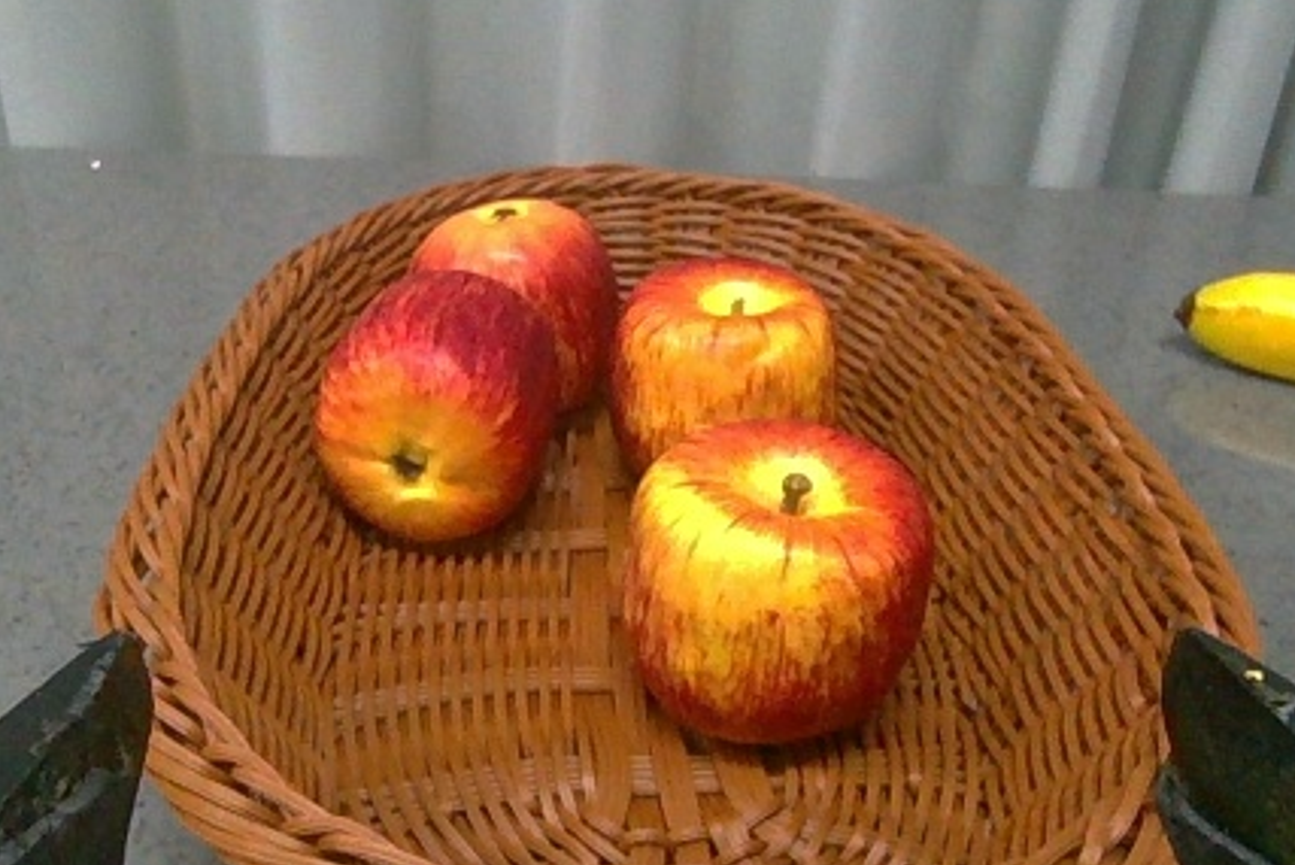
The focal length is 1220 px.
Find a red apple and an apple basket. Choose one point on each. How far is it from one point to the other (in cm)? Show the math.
Red apple: pixel (720, 335), depth ≈ 33.2 cm
Apple basket: pixel (410, 736), depth ≈ 27.9 cm
Difference across the image ≈ 12.4 cm
Depth difference = 33.2 − 27.9 = 5.3 cm
Distance = √(difference across the image² + depth difference²) = √(12.4² + 5.3²) = 13.5 cm
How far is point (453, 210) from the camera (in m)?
0.429
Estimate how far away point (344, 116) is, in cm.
67.4
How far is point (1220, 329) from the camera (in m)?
0.468
